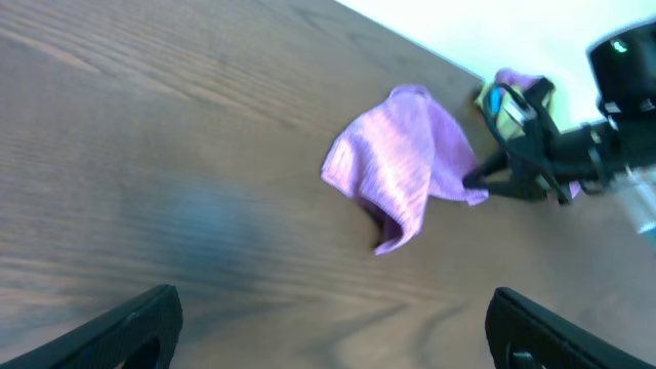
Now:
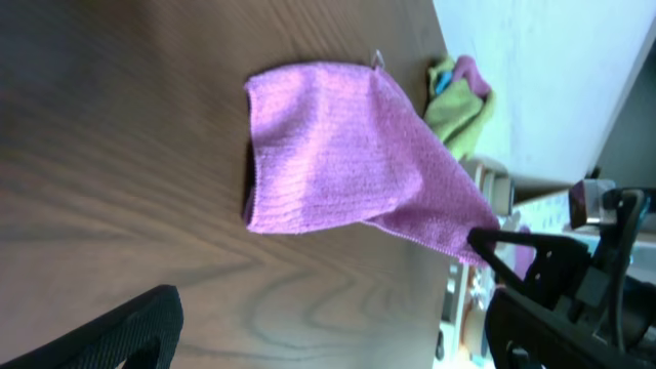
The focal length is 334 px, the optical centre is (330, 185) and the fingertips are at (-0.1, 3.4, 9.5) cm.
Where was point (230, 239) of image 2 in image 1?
[369, 289]
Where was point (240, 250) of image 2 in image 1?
[382, 297]
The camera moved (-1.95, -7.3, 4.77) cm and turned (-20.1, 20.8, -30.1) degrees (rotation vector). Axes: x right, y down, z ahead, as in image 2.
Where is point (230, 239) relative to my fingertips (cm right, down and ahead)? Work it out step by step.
In image 1: (369, 289)
Lens distortion: small
Without the rotation = (369, 289) rotated by (20.1, -20.8, 30.1) degrees = (224, 148)
Parallax in y = 148 - 239 = -91 px
Pixels from centre = 148 - 185 = -37 px
Depth = (focal length · move down - pixels from centre · move ahead) / parallax = (334 · (-7.3) - (-37) · 4.77) / (-91) = (-2438.2 - (-176.49)) / (-91) = -2261.71 / (-91) = 24.9 cm
Right of the camera = (x - centre x) · depth / focal length = (230 - 330) · 24.9 / 334 = -7.5 cm
Down from the camera = (y - centre y) · depth / focal length = (239 - 185) · 24.9 / 334 = 4.0 cm
From the fingertips = (right, down, depth) - fingertips = (-7.5, 4.0, 24.9) - (-0.1, 3.4, 9.5) = (-7.4, 0.6, 15.4) cm
Would the fingertips close on that exact spot? no
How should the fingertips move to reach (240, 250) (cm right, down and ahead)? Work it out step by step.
In image 1: (382, 297)
Lens distortion: small
Without the rotation = (382, 297) rotated by (20.1, -20.8, 30.1) degrees = (232, 160)
Parallax in y = 160 - 250 = -90 px
Pixels from centre = 160 - 185 = -25 px
Depth = (focal length · move down - pixels from centre · move ahead) / parallax = (334 · (-7.3) - (-25) · 4.77) / (-90) = (-2438.2 - (-119.25)) / (-90) = -2318.95 / (-90) = 25.8 cm
Right of the camera = (x - centre x) · depth / focal length = (240 - 330) · 25.8 / 334 = -7.0 cm
Down from the camera = (y - centre y) · depth / focal length = (250 - 185) · 25.8 / 334 = 5.0 cm
From the fingertips = (right, down, depth) - fingertips = (-7.0, 5.0, 25.8) - (-0.1, 3.4, 9.5) = (-6.9, 1.6, 16.3) cm
Would the fingertips close on that exact spot? no
